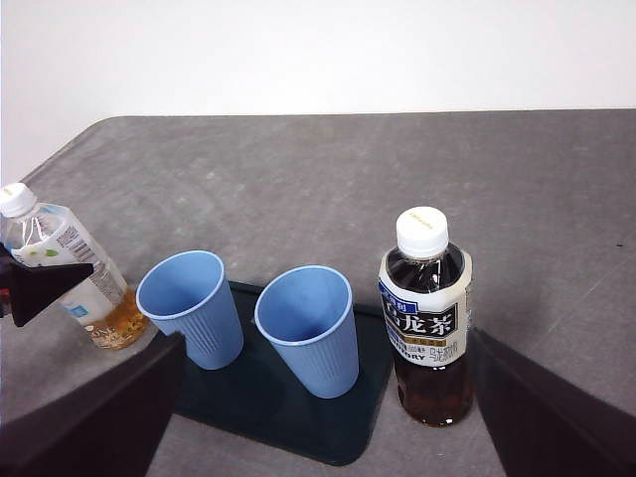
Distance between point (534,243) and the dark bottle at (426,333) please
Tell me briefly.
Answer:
Measured in 3D, the distance from point (534,243) to the dark bottle at (426,333) is 27.3 centimetres.
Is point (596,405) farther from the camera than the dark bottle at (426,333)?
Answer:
No.
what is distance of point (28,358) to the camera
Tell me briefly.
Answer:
Seen from the camera, point (28,358) lies at a depth of 52.7 centimetres.
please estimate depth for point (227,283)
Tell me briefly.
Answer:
The camera sees point (227,283) at a depth of 42.6 centimetres.
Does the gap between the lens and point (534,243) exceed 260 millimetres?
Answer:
Yes.
